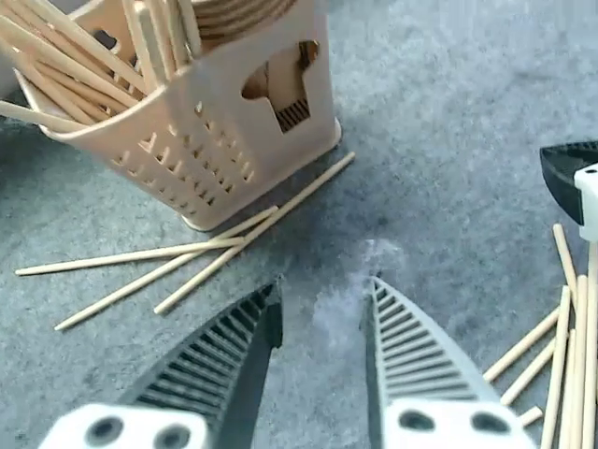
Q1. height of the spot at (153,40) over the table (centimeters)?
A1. 17.0 cm.

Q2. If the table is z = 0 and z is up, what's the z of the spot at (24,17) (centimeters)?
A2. 16.5 cm.

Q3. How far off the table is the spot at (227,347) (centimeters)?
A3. 19.3 cm.

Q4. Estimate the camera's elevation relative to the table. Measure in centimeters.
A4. 29.5 cm.

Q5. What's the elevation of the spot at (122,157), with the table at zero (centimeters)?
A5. 12.6 cm.

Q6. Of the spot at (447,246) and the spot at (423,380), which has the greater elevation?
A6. The spot at (423,380).

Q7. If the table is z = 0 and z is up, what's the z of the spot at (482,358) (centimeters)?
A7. 0.0 cm.

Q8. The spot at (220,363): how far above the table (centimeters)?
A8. 19.8 cm.

